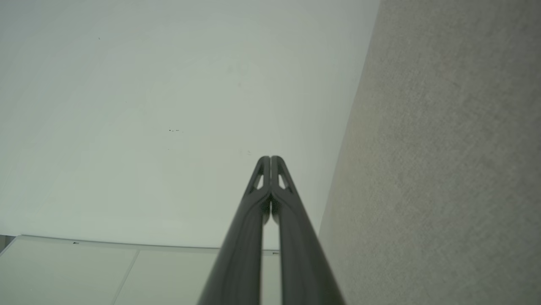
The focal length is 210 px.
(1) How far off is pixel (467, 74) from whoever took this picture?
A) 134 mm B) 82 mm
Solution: A
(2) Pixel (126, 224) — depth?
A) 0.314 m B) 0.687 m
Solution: B
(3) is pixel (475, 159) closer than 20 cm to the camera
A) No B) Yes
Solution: B
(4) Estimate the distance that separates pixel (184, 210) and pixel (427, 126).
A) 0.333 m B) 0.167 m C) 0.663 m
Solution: C
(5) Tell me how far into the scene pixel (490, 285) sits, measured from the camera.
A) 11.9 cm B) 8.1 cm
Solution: A
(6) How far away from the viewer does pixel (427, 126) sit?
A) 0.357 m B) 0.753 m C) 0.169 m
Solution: C
